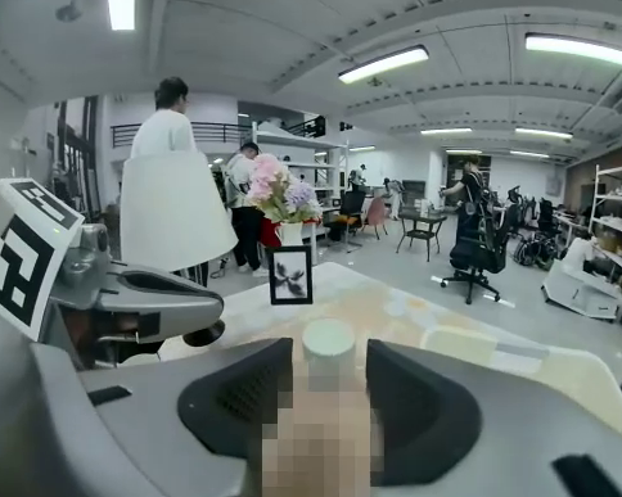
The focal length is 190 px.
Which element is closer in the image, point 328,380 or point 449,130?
point 328,380

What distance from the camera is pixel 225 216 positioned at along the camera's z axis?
0.333 meters

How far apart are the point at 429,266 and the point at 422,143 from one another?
3833 millimetres

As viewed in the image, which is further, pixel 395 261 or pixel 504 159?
pixel 504 159

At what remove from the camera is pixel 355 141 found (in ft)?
16.610

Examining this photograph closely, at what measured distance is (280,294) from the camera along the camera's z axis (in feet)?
1.629

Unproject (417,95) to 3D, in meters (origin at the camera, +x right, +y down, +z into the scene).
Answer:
(1.846, -2.793, 2.643)

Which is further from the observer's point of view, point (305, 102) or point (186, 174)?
point (305, 102)

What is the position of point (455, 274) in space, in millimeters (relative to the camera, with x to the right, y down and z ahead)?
(1753, 322, 1981)

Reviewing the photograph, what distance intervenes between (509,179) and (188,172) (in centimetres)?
639.6

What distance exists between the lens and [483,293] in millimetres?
1623

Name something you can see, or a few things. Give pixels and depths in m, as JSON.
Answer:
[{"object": "green cup", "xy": [329, 338], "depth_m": 0.262}]

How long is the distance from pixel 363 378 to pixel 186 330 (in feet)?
0.910

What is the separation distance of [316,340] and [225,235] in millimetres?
222

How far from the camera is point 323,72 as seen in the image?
2.313 metres

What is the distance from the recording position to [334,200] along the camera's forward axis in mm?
3807

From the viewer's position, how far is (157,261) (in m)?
0.238

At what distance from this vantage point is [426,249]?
295.4 centimetres
